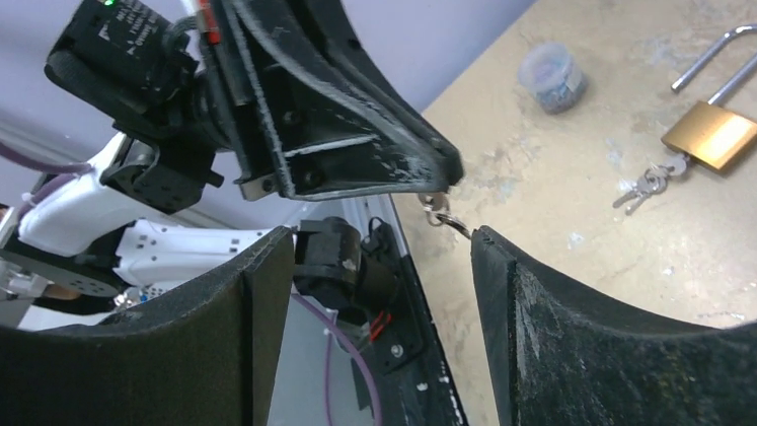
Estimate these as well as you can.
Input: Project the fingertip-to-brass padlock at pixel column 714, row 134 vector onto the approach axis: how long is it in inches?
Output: 6.9 inches
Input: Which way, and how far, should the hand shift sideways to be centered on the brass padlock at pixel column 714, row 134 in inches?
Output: Right by 10.6 inches
